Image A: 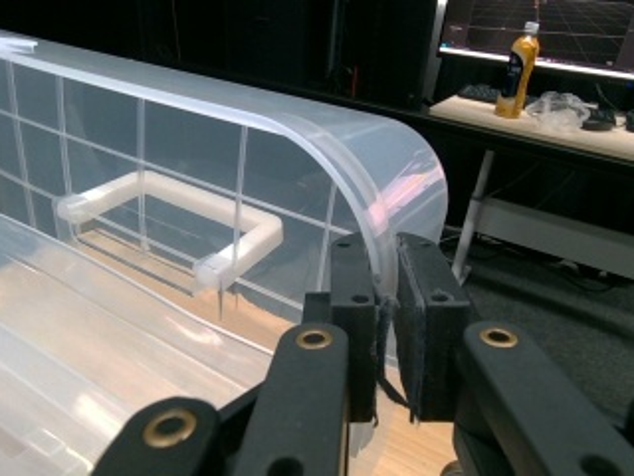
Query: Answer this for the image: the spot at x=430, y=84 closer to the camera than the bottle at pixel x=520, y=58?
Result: no
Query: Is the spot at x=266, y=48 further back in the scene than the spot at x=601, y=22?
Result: yes
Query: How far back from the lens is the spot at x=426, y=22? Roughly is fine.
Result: 5 feet from the camera.
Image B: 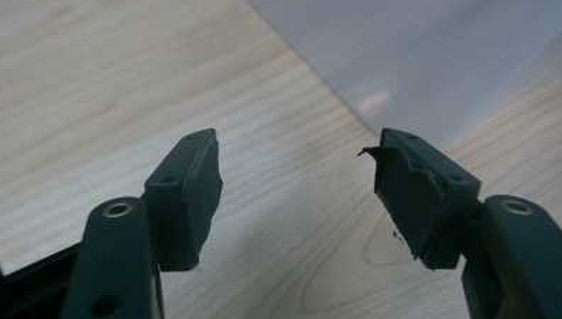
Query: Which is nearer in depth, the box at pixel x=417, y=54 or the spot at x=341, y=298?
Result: It's the spot at x=341, y=298.
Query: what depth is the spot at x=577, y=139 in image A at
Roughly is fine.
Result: Roughly 3 feet from the viewpoint.
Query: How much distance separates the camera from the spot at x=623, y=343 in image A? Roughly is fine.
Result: About 5 feet from the camera.
